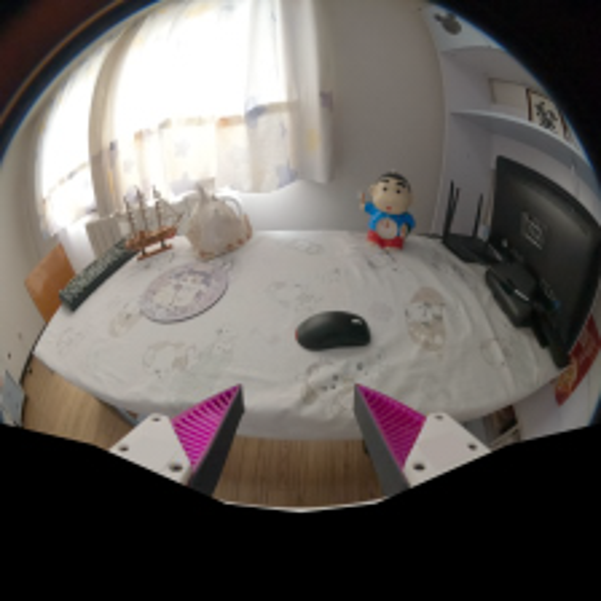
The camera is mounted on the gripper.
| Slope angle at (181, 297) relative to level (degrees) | 2 |
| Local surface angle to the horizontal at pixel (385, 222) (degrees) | 89 |
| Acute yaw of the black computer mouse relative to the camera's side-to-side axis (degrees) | 0 |
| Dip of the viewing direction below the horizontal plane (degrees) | 41 |
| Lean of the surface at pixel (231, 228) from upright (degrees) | 5 |
